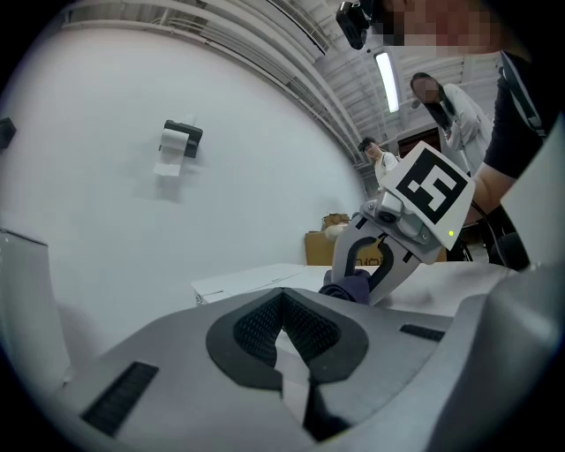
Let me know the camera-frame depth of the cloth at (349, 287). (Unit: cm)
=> Around 12.1 centimetres.
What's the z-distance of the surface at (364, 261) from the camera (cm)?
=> The camera is 63.6 centimetres from the surface at (364, 261).
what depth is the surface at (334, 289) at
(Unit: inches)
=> Approximately 5.1 inches.
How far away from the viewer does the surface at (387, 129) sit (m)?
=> The surface at (387, 129) sits about 2.040 metres away.
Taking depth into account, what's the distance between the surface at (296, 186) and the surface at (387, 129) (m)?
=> I get 2.966 metres.
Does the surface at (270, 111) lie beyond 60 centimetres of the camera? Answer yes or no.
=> Yes.
